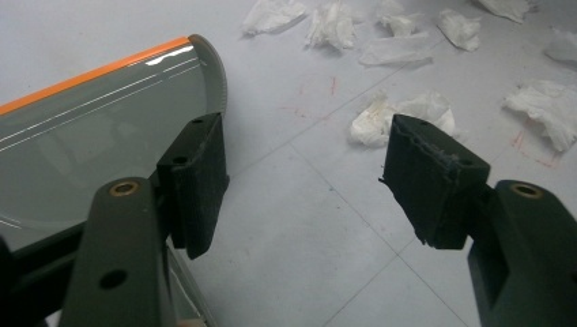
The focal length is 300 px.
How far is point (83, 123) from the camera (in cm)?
19.9
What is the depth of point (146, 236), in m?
0.061
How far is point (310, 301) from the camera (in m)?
0.143
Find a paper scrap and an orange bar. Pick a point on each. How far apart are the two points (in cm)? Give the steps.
Paper scrap: at (272, 14), depth ≈ 26.0 cm
Orange bar: at (181, 41), depth ≈ 23.3 cm
Gap in the image plane ≈ 7.9 cm
Depth gap = 26.0 - 23.3 = 2.7 cm
Straight-line distance = √(gap in the image plane² + depth gap²) = √(7.9² + 2.7²) = 8.3 cm
